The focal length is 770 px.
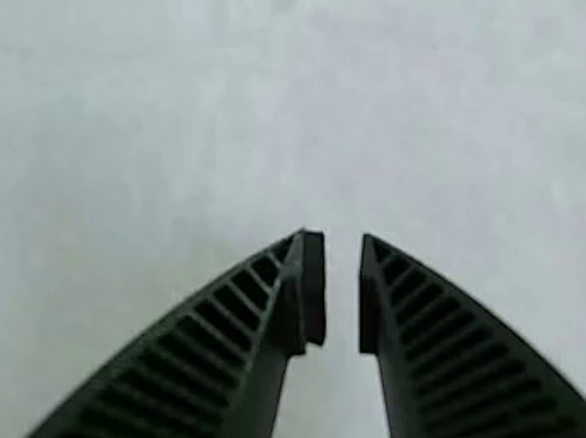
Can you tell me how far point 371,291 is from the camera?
122 millimetres

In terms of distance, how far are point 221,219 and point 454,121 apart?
0.06 meters

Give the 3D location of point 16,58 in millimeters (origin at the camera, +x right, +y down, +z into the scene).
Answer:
(-82, -48, 235)

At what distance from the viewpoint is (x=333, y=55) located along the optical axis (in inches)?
7.92

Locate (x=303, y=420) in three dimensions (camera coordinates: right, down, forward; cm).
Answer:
(0.2, 4.3, 17.1)

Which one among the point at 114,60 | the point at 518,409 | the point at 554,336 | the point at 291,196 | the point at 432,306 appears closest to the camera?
the point at 518,409

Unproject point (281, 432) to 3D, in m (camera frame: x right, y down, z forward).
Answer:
(-0.002, 0.045, 0.171)

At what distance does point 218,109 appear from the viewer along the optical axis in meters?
0.21

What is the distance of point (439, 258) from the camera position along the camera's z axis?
173 millimetres

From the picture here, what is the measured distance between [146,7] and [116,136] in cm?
4.2

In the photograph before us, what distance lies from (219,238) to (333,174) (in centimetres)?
3.2

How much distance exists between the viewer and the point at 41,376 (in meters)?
0.19

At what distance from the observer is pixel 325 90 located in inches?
7.79

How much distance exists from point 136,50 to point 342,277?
3.71 inches

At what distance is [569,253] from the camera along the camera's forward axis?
0.540ft

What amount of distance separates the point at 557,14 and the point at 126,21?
12.3 centimetres

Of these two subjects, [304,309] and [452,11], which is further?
[452,11]

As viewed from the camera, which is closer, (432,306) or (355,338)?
(432,306)

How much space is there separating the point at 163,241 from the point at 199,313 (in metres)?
0.08

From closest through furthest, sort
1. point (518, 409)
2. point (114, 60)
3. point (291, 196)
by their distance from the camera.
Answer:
point (518, 409), point (291, 196), point (114, 60)

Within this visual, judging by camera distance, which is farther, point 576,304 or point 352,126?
point 352,126

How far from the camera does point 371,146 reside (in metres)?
0.19

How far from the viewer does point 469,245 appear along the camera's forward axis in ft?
0.56
